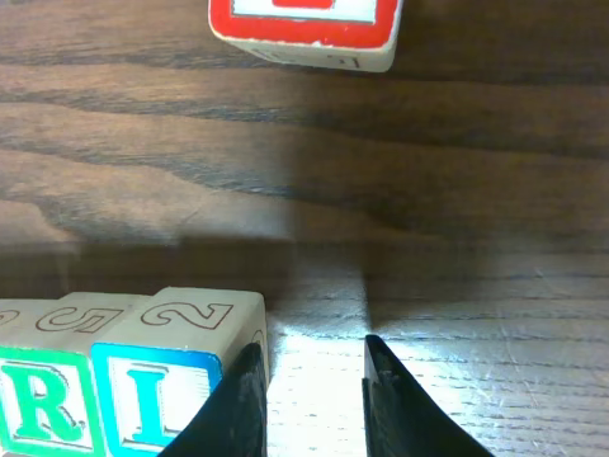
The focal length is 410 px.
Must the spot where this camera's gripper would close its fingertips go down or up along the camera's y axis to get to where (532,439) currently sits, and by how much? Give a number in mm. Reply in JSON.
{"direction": "down", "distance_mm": 20}

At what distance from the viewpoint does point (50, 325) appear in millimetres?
102

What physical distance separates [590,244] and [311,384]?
0.076m

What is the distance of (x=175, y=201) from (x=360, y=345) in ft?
0.201

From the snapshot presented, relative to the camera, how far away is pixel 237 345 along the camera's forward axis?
0.297ft

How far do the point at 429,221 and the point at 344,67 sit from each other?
40mm

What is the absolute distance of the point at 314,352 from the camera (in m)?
0.111

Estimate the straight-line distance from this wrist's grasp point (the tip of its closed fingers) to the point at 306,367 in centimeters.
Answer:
1.8

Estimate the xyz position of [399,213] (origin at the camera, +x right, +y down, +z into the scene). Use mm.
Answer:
(22, -3, 97)

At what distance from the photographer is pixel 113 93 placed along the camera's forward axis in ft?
0.339

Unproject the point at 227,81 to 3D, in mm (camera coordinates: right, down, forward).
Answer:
(-18, -35, 97)

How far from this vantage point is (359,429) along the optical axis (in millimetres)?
114

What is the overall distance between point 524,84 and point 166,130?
83mm

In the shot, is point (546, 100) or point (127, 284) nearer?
point (546, 100)

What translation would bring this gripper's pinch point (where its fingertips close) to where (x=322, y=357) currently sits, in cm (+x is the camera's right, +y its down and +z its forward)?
(0.6, 0.0, 1.6)

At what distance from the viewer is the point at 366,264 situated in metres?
0.102

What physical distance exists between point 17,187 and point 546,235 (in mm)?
139

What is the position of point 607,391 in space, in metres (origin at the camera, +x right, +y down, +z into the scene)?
(0.072, 0.039, 0.098)

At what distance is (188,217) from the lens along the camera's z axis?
10.8 centimetres

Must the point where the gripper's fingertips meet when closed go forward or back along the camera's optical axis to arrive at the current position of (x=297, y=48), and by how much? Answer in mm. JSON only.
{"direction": "back", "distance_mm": 27}

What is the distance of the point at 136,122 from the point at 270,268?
5.1 cm

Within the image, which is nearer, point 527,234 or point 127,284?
point 527,234

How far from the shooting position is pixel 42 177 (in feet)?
0.373

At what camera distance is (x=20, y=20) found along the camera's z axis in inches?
4.07
